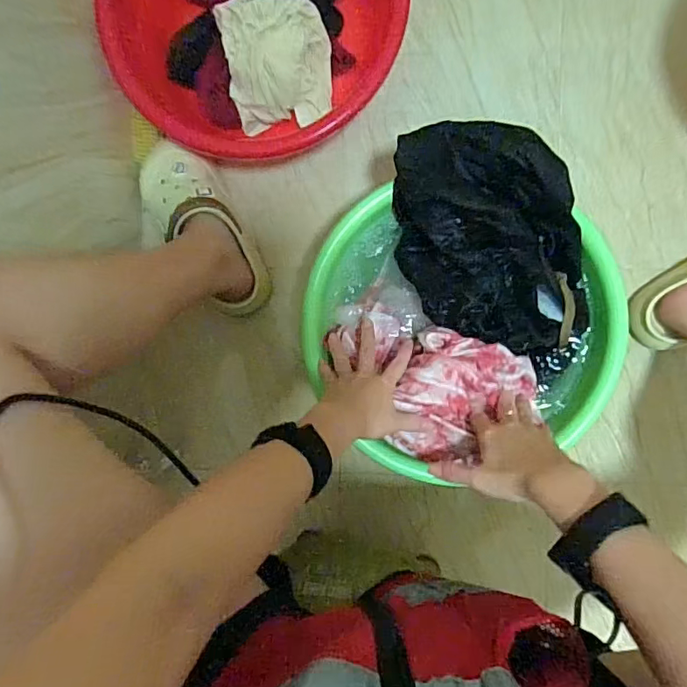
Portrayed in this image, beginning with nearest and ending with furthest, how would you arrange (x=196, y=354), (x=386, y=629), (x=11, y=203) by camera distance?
(x=386, y=629), (x=11, y=203), (x=196, y=354)

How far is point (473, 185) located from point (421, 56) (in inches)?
10.43

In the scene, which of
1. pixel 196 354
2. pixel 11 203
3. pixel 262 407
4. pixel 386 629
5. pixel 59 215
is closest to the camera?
pixel 386 629

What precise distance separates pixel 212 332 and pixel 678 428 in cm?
64.0

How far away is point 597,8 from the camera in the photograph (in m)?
0.662

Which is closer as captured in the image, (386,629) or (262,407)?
(386,629)

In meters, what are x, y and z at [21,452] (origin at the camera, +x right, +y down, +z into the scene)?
(-0.194, 0.066, 0.302)

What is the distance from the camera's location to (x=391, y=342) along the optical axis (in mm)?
608

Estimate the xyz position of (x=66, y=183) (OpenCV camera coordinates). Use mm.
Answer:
(-311, -180, 564)

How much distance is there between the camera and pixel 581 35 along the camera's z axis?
2.184ft

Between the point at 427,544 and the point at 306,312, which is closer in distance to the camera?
the point at 306,312

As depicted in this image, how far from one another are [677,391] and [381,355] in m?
0.416

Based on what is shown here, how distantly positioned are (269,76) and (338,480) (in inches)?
22.00

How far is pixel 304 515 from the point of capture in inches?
28.59

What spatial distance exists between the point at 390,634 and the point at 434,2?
75.4 cm

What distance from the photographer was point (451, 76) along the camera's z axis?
27.05 inches

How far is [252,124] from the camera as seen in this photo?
0.673m

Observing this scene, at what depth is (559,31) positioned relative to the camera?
26.26 inches

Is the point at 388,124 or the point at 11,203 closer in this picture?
the point at 11,203

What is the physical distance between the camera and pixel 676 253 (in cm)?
66.0

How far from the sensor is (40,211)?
53.1 cm

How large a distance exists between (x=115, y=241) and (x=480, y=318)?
472 millimetres

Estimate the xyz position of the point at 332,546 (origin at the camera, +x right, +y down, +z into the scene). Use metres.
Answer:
(-0.014, 0.254, 0.621)
